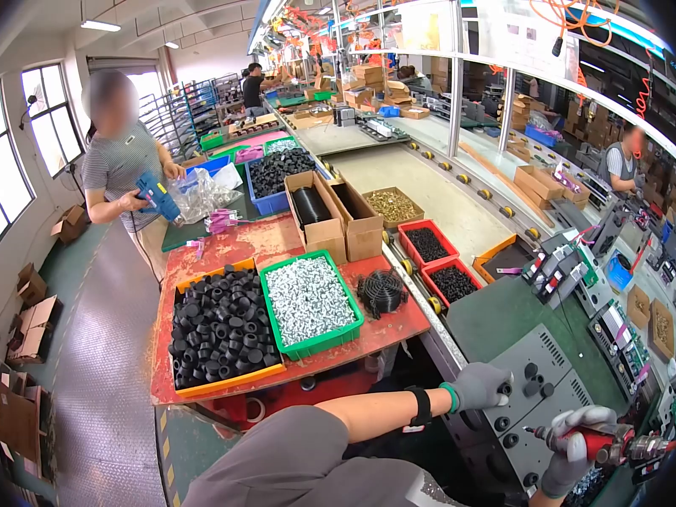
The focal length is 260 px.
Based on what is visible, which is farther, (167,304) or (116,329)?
(116,329)

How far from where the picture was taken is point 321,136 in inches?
58.39

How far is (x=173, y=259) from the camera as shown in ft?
2.61

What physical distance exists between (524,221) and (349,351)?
82.5cm

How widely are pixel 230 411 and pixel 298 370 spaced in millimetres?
460

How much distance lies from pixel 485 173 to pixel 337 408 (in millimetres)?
1145

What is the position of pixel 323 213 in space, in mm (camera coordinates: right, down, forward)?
(-45, -124, 791)

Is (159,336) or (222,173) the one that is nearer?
(159,336)

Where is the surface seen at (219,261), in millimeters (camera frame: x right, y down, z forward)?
(-372, 25, 756)

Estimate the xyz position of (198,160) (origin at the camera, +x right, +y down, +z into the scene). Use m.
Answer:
(-1.538, -1.037, 2.443)

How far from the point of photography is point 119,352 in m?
1.19

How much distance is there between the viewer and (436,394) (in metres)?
0.35

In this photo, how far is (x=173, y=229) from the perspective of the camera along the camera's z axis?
90.1 cm

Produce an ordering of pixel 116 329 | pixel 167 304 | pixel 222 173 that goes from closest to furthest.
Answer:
pixel 167 304 < pixel 222 173 < pixel 116 329

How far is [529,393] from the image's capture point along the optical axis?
35.5cm

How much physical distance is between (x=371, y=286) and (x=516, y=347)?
1.227ft

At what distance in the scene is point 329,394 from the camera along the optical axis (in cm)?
81.0

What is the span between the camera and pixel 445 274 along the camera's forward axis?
0.68 m

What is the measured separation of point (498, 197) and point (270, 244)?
3.019 feet

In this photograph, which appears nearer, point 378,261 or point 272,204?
point 378,261

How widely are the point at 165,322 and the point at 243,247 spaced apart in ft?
1.14

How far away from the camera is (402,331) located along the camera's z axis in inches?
21.54

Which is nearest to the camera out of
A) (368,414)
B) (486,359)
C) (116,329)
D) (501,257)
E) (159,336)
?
(368,414)
